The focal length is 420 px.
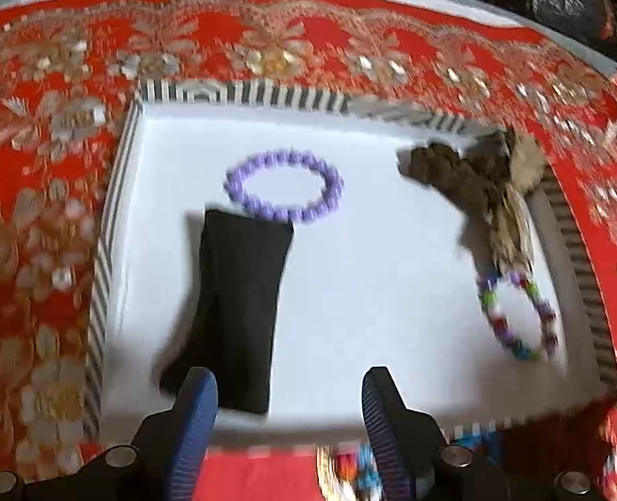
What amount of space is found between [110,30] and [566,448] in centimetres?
50.7

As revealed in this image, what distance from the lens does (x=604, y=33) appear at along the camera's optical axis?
0.71 meters

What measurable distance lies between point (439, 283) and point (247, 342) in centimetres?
13.9

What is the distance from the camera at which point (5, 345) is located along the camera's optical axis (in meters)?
0.18

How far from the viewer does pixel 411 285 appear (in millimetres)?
258

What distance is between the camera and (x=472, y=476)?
0.07 m

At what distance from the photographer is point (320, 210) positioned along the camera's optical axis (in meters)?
0.27

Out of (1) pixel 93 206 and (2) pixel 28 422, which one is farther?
(1) pixel 93 206

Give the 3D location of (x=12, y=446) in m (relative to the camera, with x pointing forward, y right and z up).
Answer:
(0.159, -0.157, -0.102)

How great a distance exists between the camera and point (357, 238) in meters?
0.27

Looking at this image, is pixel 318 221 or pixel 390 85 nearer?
pixel 318 221

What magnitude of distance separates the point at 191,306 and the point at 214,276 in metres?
0.03

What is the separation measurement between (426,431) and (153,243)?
0.20 metres

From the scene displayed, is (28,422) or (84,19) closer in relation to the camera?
(28,422)

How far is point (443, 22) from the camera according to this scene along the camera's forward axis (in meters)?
0.47

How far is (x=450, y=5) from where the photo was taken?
1.673ft

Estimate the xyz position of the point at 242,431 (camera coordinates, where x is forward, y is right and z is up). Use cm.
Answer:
(19.4, -3.3, -9.2)

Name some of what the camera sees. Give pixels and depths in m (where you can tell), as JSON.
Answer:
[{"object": "black pouch", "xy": [231, 305], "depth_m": 0.197}, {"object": "multicolour bracelet", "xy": [520, 319]}, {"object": "purple bead bracelet", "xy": [284, 184]}]
